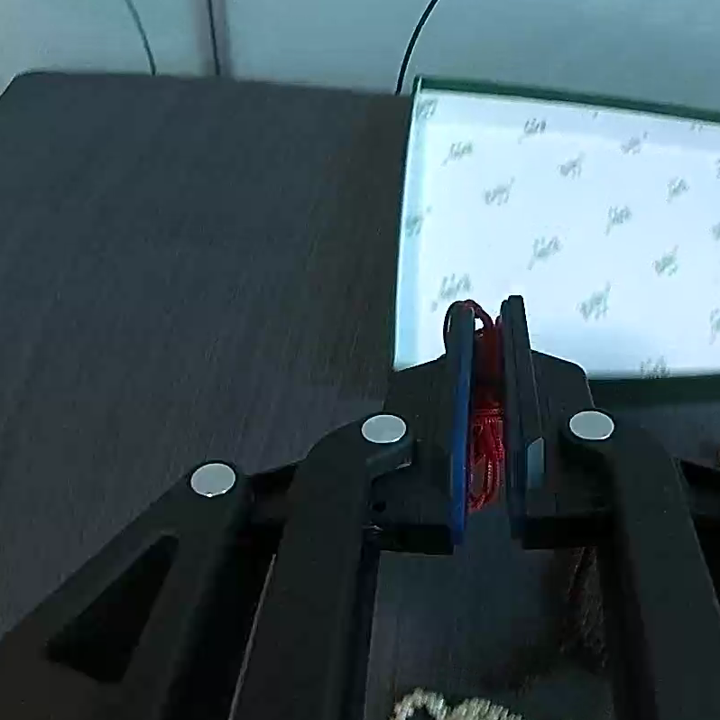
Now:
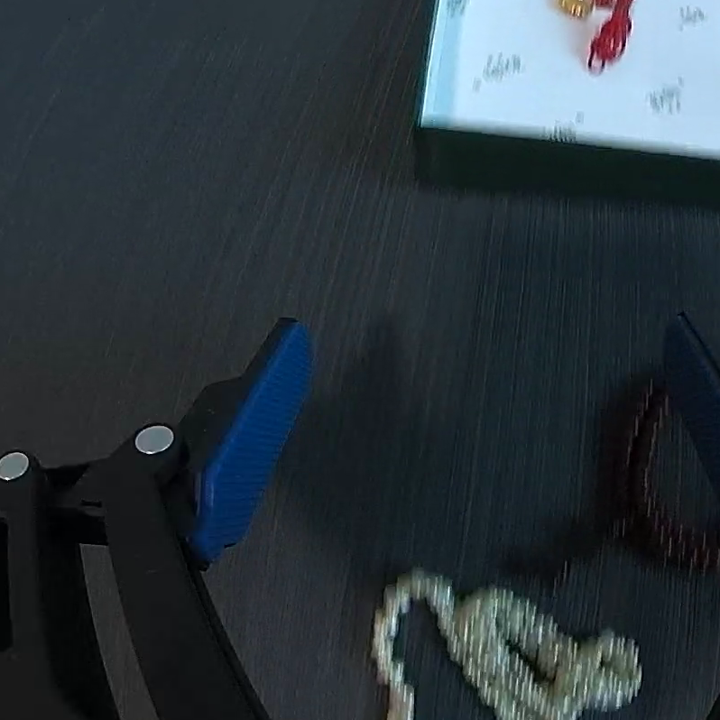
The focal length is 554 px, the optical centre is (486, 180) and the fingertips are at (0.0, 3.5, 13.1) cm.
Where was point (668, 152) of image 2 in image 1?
[589, 369]
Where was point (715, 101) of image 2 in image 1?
[637, 300]
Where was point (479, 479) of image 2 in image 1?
[457, 621]
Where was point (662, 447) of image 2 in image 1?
[595, 589]
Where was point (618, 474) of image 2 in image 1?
[561, 609]
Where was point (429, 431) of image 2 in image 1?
[417, 591]
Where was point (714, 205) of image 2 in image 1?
[634, 401]
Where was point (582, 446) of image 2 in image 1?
[532, 592]
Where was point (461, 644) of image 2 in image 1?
out of view
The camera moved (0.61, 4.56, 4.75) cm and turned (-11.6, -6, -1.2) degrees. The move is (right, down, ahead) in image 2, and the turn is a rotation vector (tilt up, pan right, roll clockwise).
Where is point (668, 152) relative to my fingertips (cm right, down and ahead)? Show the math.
In image 1: (589, 369)
Lens distortion: too large to triangulate
Depth ≈ 17.1 cm
Right of the camera ≈ 5.8 cm
Down from the camera ≈ -0.9 cm
Offset = (right, down, depth) - fingertips = (5.8, -0.9, 17.1) - (0.0, 3.5, 13.1) = (5.8, -4.4, 4.0) cm
If I closed now, would that point be between the fingertips? no
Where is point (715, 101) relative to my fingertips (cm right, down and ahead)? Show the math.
In image 1: (637, 300)
Lens distortion: too large to triangulate
Depth ≈ 23.8 cm
Right of the camera ≈ 10.5 cm
Down from the camera ≈ -3.6 cm
Offset = (right, down, depth) - fingertips = (10.5, -3.6, 23.8) - (0.0, 3.5, 13.1) = (10.5, -7.1, 10.7) cm
If I closed now, would that point be between the fingertips? no
